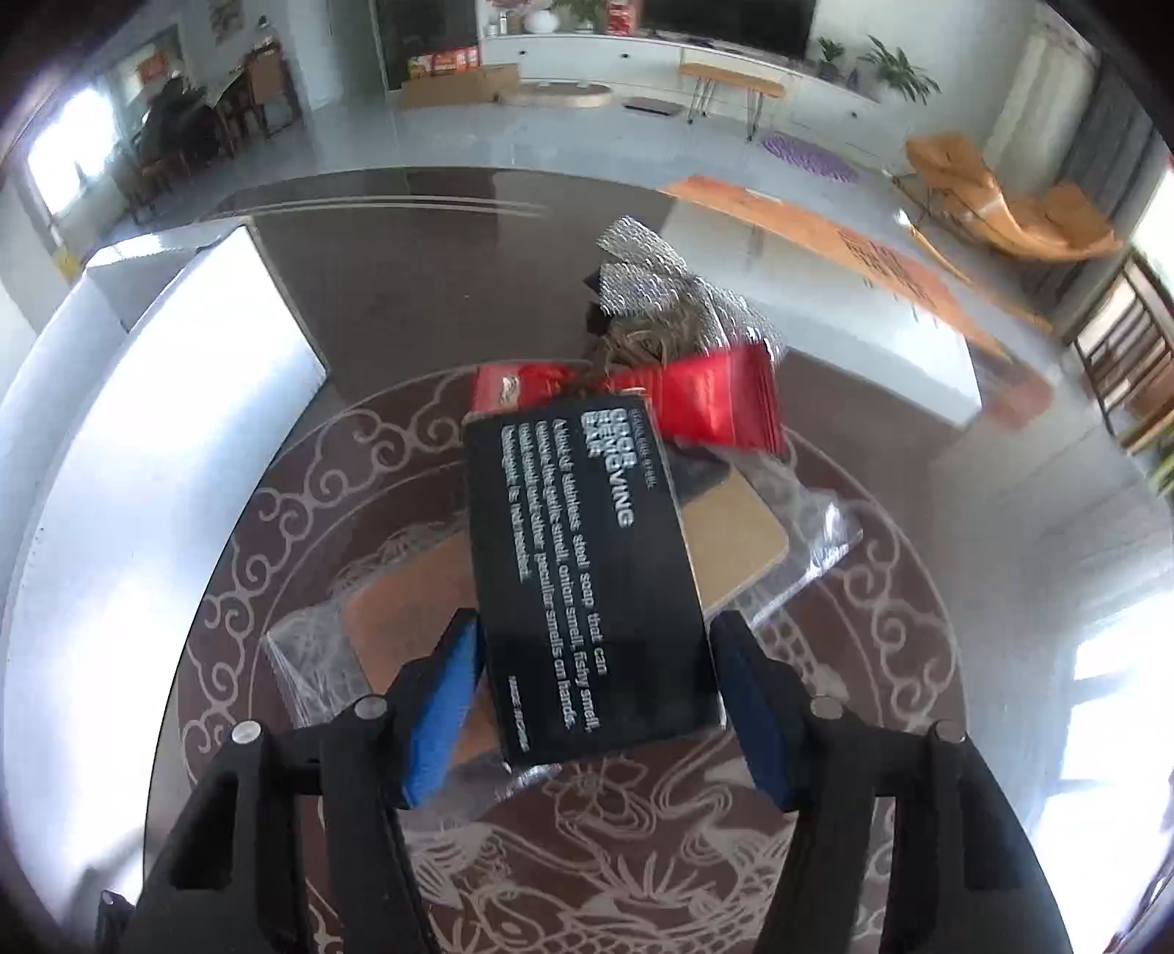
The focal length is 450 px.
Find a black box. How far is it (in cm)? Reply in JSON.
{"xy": [588, 573], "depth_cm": 11.4}
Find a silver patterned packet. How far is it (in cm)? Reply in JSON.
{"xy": [654, 287], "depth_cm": 15.7}
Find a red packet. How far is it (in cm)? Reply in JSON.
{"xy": [712, 404], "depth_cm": 14.4}
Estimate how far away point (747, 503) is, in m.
0.141
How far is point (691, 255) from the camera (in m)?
0.205
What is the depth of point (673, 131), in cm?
147.7
